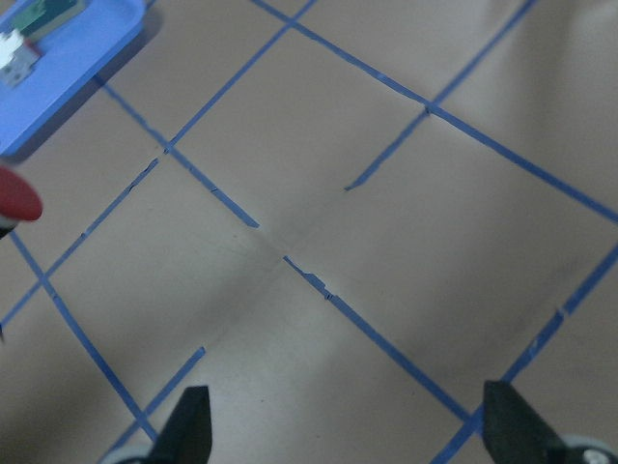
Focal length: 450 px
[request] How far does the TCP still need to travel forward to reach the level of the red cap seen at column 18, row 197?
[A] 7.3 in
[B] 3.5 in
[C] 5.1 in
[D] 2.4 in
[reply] B
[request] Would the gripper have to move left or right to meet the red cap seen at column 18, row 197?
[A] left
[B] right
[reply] A
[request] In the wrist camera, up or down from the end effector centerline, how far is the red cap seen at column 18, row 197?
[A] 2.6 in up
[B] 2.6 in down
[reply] A
